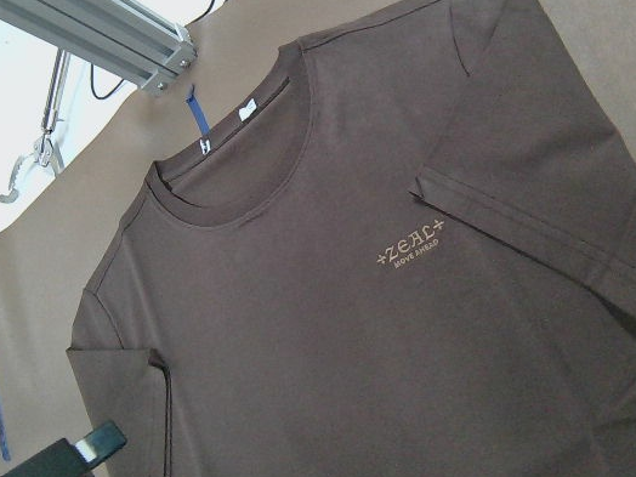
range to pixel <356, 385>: 0.399m.
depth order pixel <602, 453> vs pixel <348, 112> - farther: Pixel <348, 112>.
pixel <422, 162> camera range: 0.398m.
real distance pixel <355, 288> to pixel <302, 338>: 0.058m.
